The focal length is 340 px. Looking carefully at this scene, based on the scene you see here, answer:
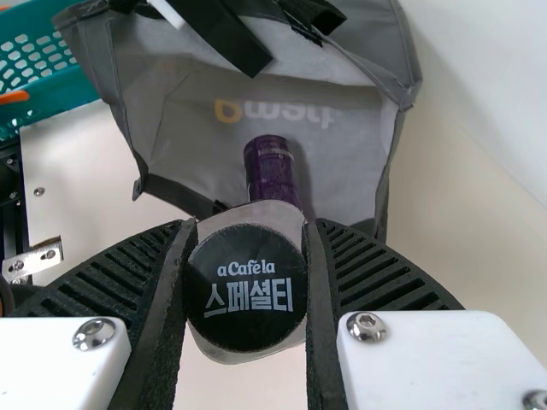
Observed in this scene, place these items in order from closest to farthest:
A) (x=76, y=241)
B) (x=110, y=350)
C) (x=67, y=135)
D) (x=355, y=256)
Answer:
(x=110, y=350), (x=355, y=256), (x=76, y=241), (x=67, y=135)

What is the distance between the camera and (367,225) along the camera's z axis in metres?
0.311

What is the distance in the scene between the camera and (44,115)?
0.536m

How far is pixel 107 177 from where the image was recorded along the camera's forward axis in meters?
0.471

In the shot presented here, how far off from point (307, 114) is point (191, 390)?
13.15 inches

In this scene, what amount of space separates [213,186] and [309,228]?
0.231m

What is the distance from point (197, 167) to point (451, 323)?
0.294m

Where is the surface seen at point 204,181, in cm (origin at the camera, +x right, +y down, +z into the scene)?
(-6.7, -2.2, 32.4)

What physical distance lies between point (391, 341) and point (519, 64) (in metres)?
0.429

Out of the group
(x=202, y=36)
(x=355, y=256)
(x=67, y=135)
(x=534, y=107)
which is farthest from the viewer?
(x=67, y=135)

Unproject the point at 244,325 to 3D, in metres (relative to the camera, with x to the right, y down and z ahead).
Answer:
(-0.008, 0.035, 0.098)

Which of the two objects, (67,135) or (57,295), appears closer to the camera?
(57,295)

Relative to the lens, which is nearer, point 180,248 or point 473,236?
point 180,248

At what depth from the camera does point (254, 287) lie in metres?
0.098

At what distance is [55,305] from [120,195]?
1.355 ft

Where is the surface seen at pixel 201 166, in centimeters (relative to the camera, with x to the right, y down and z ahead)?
(-7.2, -3.7, 33.5)

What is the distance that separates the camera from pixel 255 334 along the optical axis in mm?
98

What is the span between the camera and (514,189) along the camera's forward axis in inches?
16.52

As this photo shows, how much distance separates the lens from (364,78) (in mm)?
252

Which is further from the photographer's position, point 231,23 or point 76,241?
point 76,241

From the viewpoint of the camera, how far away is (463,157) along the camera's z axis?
44.8cm

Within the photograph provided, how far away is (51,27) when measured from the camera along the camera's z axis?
2.134ft

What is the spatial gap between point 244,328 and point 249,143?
297 mm
